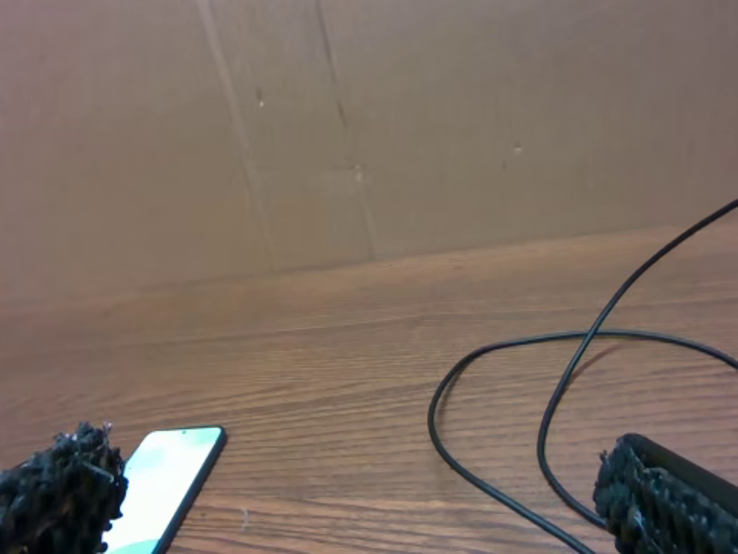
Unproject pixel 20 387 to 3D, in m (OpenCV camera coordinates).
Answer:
(-0.397, 0.125, 0.566)

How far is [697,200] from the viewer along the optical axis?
1.786 ft

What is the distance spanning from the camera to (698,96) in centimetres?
50.2

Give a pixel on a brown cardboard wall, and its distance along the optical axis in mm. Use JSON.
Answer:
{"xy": [343, 125], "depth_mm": 597}

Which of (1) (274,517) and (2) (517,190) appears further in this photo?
(2) (517,190)

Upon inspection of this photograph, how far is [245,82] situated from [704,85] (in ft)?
1.646

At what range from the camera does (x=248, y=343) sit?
1.764ft

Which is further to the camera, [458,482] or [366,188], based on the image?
[366,188]

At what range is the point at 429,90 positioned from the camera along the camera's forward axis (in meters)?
0.558

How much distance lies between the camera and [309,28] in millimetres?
558

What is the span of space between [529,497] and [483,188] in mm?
382

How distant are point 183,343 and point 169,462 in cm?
21.1

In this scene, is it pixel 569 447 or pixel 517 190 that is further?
pixel 517 190

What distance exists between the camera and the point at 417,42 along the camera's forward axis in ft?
1.770

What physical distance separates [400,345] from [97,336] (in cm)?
42.2

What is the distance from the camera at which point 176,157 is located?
66.5 cm

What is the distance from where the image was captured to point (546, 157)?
56.1 cm

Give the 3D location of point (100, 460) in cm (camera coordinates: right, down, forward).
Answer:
(-5.0, 3.4, 9.2)
